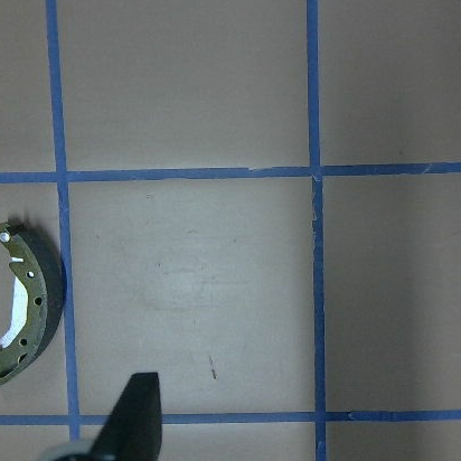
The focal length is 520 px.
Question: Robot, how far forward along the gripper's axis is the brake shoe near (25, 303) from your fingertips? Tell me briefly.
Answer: About 0.315 metres, forward only.

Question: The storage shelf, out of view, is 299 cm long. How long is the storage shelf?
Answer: 299 cm

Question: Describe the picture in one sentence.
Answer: A curved brake shoe lies at the left on a pale surface marked with a grid of blue lines, with a dark gripper part at the bottom.

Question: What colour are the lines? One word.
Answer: Blue

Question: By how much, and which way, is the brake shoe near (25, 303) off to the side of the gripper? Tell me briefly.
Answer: Estimate: 0.248 metres to the left.

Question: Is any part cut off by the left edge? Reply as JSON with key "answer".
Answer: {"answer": "yes"}

